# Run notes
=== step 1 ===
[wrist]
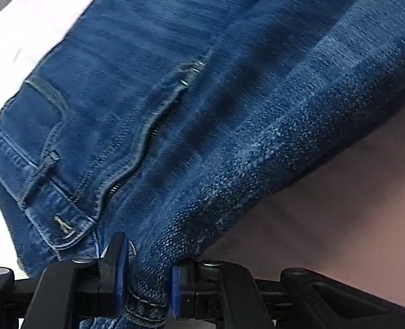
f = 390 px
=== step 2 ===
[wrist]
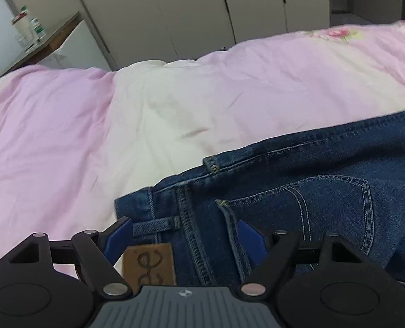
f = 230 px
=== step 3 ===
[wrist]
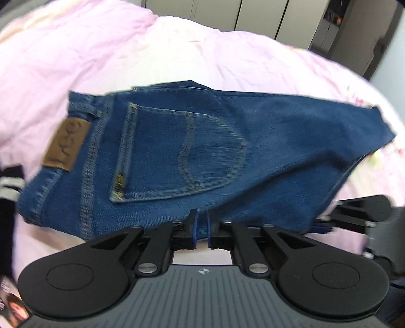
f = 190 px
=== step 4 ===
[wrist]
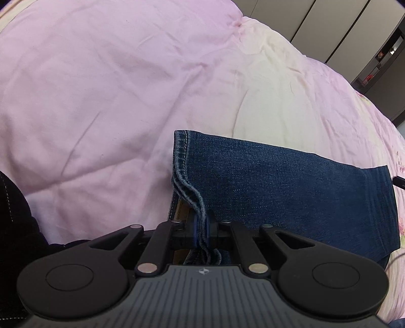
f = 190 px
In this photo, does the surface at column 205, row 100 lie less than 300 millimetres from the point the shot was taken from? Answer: Yes
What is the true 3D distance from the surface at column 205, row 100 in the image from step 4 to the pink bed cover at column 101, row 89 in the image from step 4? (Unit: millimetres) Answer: 135 millimetres
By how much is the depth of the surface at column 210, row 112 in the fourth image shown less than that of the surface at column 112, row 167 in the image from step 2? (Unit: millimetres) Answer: 101 millimetres
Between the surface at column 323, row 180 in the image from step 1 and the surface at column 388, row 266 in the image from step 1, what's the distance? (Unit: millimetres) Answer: 63 millimetres
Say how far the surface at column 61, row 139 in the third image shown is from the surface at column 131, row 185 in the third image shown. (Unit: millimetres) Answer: 114 millimetres
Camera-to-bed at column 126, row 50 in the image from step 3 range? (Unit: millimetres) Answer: 369 millimetres
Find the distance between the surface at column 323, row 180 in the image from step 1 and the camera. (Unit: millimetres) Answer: 221 millimetres
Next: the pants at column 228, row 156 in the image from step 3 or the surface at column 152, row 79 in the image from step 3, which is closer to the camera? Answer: The pants at column 228, row 156 in the image from step 3
